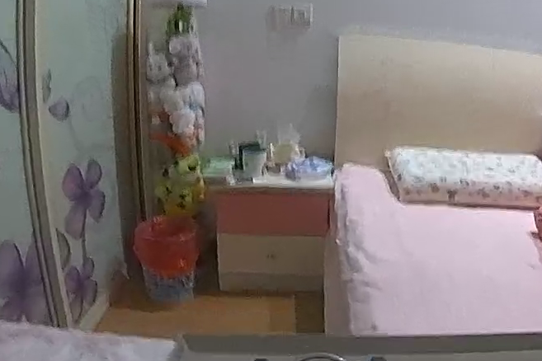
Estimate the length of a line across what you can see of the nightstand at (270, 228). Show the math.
True size ≈ 45.6 cm
Edge pixels: (270, 175), (271, 290)
Size in the image = √((271 - 270)² + (290 - 175)²) = 115 px
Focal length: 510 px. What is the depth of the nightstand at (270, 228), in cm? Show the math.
Distance = focal length · true size / size in the image = 510 · 45.6 / 115 = 202.2 cm
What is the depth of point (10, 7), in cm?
106.4
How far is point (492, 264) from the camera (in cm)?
129.1
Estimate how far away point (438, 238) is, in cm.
144.1
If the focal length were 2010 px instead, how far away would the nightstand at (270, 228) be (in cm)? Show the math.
Distance = focal length · true size / size in the image = 2010 · 45.6 / 115 = 797.0 cm
